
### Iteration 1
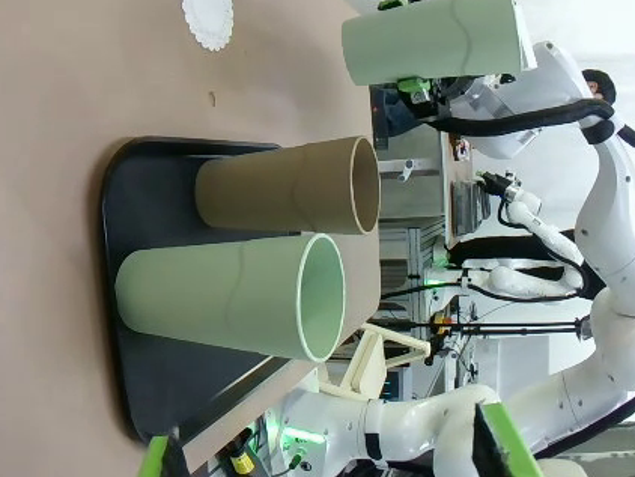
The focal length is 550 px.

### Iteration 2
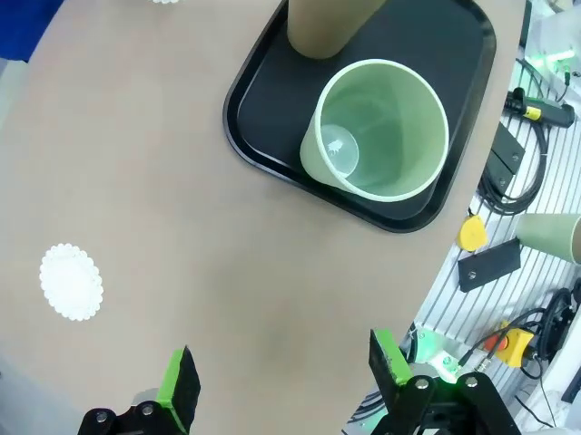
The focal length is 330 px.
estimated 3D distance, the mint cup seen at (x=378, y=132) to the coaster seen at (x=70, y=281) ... 351 mm
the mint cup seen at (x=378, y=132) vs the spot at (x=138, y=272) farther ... The spot at (x=138, y=272)
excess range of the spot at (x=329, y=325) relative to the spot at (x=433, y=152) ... 158 mm
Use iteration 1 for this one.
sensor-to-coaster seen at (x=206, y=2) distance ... 511 mm
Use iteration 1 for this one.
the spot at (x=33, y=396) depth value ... 307 mm
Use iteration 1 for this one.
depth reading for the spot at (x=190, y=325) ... 349 mm
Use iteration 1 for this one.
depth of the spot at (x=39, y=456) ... 306 mm
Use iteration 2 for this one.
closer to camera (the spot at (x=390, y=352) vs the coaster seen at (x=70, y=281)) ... The spot at (x=390, y=352)
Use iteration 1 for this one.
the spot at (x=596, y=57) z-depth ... 2743 mm
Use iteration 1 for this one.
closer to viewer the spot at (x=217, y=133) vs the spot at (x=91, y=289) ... The spot at (x=91, y=289)
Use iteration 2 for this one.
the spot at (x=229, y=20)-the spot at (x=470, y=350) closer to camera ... The spot at (x=229, y=20)
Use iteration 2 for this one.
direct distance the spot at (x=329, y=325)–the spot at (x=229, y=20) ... 347 mm
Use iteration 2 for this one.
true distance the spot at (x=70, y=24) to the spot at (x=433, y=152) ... 393 mm
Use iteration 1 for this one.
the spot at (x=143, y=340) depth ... 418 mm
